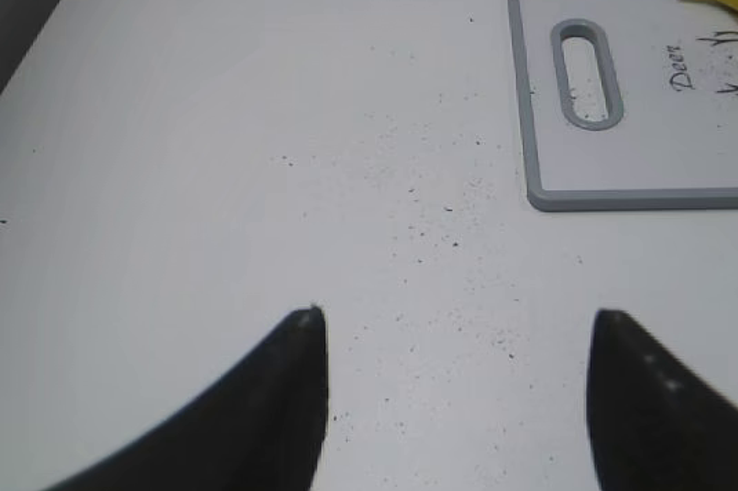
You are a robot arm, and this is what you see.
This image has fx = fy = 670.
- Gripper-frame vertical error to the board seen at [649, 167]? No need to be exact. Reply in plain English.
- In the gripper's own frame, the vertical correction needed to align with the board seen at [649, 167] is 7 cm down.
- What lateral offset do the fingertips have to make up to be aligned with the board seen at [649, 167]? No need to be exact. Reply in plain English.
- The sideways correction needed to align the end effector with the board seen at [649, 167] is 12 cm right.
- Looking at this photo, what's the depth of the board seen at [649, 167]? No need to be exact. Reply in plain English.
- Along the camera's viewing axis, the board seen at [649, 167] is 42 cm out.
